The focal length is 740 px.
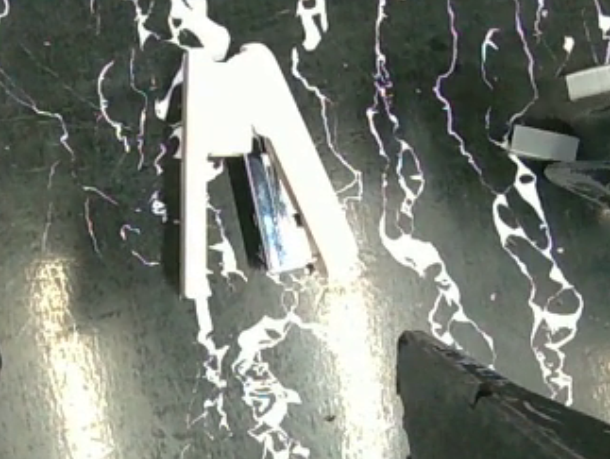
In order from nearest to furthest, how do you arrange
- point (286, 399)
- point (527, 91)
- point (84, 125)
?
point (84, 125) → point (286, 399) → point (527, 91)

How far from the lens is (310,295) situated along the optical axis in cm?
34.2

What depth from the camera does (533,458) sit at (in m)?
0.09

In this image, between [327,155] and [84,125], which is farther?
[327,155]

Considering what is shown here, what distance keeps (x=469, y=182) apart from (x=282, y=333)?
0.368 feet

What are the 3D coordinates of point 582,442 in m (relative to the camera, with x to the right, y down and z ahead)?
(0.033, 0.026, 0.094)

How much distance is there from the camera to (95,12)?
32.0 cm

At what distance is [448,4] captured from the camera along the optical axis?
0.35m

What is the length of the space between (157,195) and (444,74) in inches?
5.66

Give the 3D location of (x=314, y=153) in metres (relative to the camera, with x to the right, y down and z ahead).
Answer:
(0.003, -0.031, 0.314)

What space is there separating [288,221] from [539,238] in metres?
0.13

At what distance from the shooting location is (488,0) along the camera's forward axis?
35.8cm

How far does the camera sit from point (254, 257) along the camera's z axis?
336mm

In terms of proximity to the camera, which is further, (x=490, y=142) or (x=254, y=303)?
(x=490, y=142)

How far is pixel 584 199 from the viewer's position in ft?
1.21

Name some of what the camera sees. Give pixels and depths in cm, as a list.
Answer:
- stapler [272,216]: 31.5 cm

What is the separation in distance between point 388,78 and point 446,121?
0.03 metres

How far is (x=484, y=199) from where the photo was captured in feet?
1.18
